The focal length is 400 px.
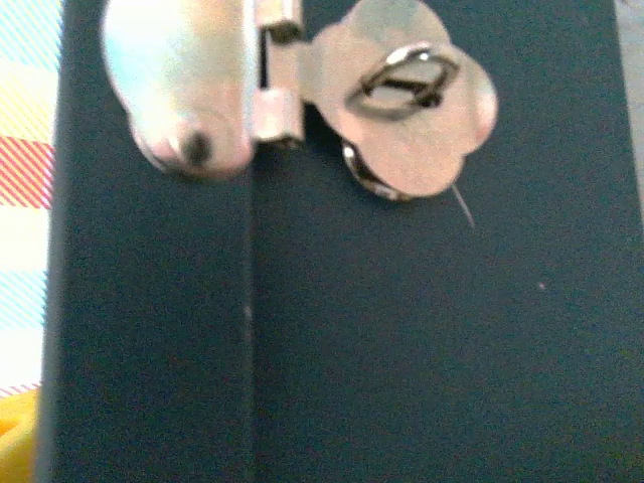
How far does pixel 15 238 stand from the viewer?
1.676ft

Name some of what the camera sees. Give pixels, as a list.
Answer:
- silver clover-shaped hasp (401, 111)

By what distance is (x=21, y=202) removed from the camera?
1.659 ft
